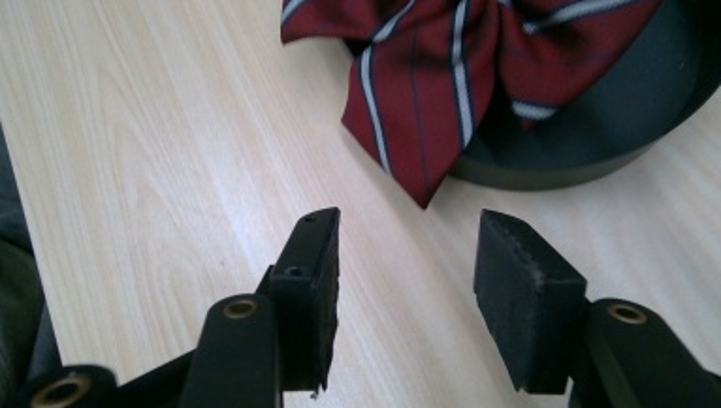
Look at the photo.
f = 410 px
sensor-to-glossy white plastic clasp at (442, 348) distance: Glossy white plastic clasp not found.
